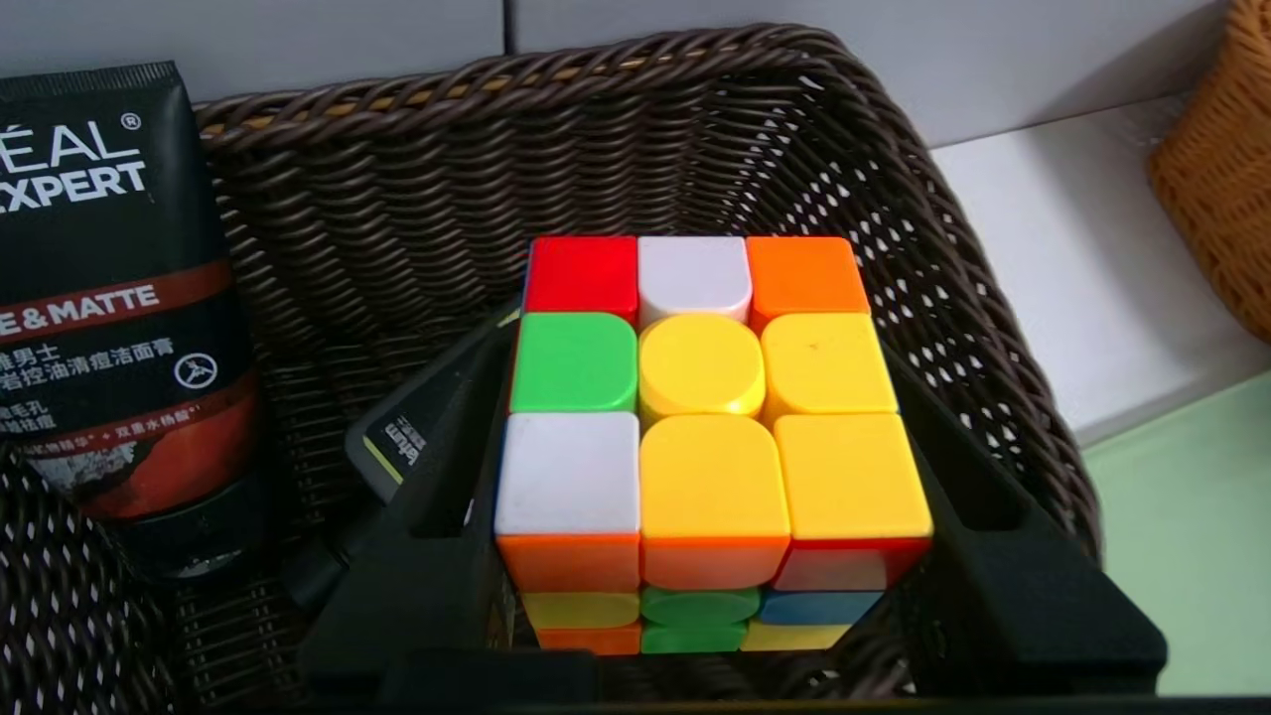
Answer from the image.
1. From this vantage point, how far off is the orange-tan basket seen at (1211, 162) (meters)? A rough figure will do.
0.32 m.
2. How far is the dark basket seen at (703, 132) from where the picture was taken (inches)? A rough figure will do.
9 in.
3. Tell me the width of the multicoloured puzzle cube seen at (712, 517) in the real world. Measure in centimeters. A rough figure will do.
6 cm.
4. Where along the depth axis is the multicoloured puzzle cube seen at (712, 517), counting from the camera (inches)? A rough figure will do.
3 in.
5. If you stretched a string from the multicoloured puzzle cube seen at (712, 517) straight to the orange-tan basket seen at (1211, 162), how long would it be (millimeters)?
383 mm.
